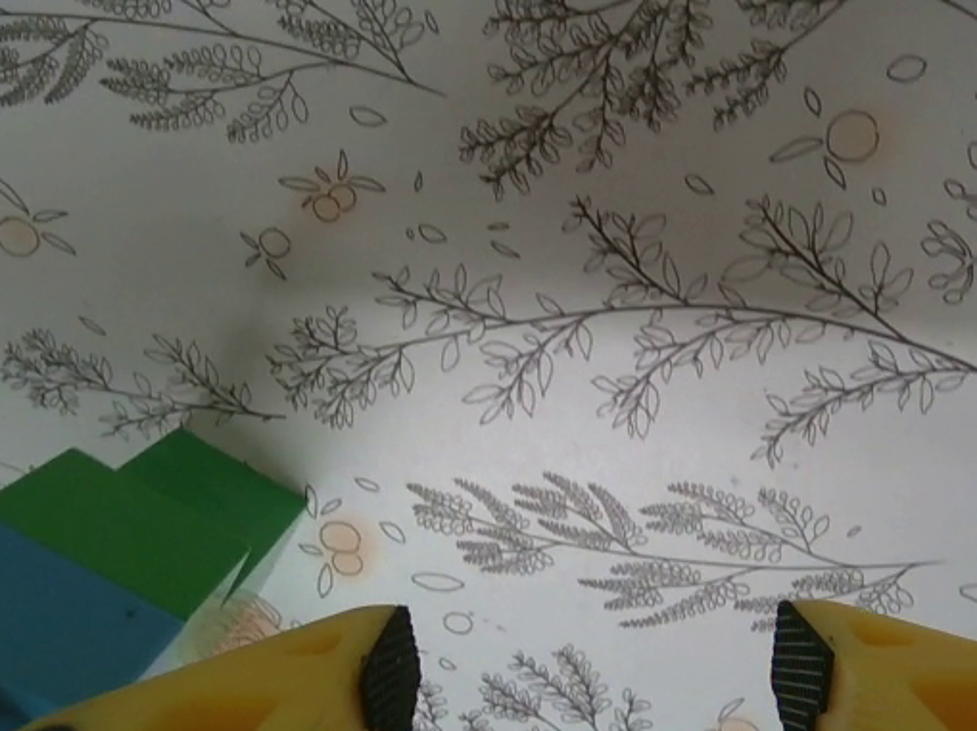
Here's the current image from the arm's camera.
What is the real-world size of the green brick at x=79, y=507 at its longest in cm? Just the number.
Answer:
3.7
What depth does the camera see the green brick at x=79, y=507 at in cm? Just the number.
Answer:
12.4
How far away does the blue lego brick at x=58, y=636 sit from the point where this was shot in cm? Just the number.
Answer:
10.9
